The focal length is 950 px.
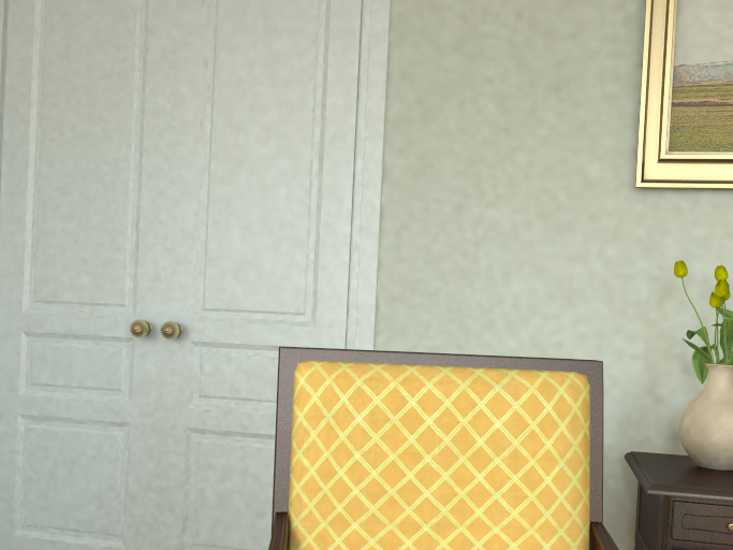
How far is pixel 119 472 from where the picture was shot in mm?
3549

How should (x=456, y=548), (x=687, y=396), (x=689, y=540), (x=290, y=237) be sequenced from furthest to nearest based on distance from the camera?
(x=290, y=237) → (x=687, y=396) → (x=689, y=540) → (x=456, y=548)

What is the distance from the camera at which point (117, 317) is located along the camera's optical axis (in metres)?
3.57

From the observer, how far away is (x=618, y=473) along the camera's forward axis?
10.6 ft

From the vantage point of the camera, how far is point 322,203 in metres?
3.45

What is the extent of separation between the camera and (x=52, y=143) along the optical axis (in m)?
3.65

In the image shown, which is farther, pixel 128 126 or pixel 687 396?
pixel 128 126

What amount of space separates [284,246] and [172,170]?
0.53 m

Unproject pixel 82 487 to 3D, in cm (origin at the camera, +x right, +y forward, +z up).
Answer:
(-110, 357, -82)

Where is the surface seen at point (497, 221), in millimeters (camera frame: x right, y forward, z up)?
(447, 3326, 181)

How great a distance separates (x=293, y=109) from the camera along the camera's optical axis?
349cm

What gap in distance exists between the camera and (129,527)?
3.52 meters

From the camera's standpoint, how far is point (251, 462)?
11.3 ft

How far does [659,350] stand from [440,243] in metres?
0.81

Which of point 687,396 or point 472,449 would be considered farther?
point 687,396

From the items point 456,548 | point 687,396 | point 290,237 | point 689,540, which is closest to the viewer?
point 456,548

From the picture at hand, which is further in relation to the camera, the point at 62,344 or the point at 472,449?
the point at 62,344

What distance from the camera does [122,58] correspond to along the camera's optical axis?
142 inches

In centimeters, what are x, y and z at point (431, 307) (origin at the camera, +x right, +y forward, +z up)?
(23, 335, -12)

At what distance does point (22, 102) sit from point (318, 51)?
1.19m

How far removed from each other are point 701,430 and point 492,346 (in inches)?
31.7

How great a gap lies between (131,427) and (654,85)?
2.20 m

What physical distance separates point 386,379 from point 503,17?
1883 millimetres
